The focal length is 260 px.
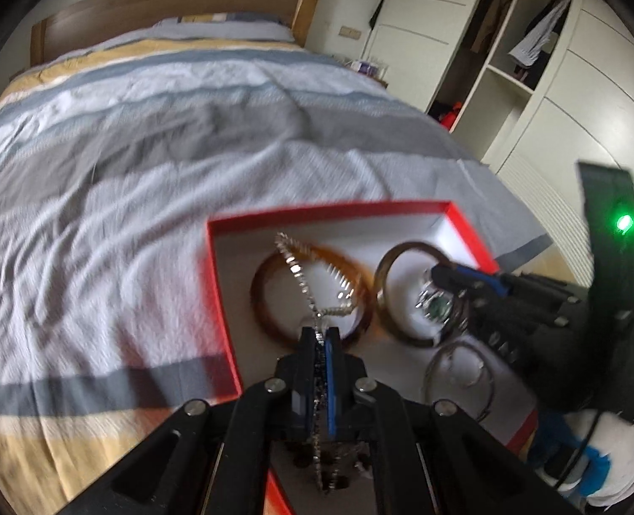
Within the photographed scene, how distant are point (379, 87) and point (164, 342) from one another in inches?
29.86

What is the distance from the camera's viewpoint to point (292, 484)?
0.302 ft

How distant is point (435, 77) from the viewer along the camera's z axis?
104.8 cm

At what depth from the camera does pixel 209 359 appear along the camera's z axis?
0.12 meters

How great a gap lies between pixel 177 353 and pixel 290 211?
10.6 centimetres

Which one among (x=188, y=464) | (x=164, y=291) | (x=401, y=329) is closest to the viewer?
(x=188, y=464)

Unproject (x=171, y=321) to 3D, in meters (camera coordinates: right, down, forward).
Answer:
(-0.082, 0.035, 0.127)

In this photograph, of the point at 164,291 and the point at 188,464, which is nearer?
the point at 188,464

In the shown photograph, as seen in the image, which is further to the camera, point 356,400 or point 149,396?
point 149,396

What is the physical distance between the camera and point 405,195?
0.26 m

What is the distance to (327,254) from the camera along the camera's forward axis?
0.583ft

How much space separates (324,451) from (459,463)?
0.09m

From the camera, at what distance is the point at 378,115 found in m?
0.41

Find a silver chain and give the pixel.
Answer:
(299,278)

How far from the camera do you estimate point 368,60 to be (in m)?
1.46

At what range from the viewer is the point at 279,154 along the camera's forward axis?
23.1cm

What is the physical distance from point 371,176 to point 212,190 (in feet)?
0.51

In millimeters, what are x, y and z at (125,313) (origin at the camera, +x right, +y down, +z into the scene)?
(-114, 32, 120)
